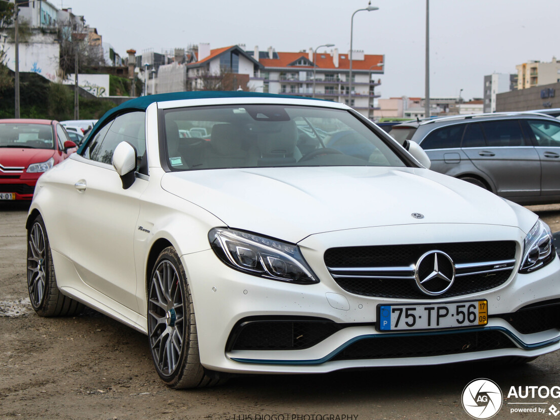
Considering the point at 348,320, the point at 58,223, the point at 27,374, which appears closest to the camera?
the point at 348,320

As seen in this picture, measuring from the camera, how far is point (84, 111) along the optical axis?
77079 millimetres

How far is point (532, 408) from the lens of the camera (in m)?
3.49

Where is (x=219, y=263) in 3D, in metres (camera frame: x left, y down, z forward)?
(0.26, 0.23, 3.39)

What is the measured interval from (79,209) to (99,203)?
0.34 metres

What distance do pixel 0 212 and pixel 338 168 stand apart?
11.5 m

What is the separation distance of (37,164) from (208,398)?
1175 cm

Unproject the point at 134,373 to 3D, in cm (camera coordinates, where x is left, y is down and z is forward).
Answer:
(78, 88, 421)

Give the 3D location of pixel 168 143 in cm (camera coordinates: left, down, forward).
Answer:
(64, -38, 449)

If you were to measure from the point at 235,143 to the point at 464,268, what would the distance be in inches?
68.3

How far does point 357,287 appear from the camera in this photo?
3.36 m

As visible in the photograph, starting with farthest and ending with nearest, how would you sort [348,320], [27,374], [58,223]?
[58,223] → [27,374] → [348,320]

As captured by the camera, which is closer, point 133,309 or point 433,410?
point 433,410

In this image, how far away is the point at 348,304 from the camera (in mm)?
3318

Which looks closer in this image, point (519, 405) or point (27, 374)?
point (519, 405)

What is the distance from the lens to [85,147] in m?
5.80

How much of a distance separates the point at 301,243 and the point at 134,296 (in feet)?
4.32

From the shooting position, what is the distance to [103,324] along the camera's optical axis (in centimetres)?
550

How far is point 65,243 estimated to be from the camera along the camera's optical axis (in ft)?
17.4

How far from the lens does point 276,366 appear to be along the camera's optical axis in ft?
11.1

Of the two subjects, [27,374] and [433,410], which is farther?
[27,374]

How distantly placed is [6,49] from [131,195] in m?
78.8

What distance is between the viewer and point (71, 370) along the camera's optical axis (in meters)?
4.29
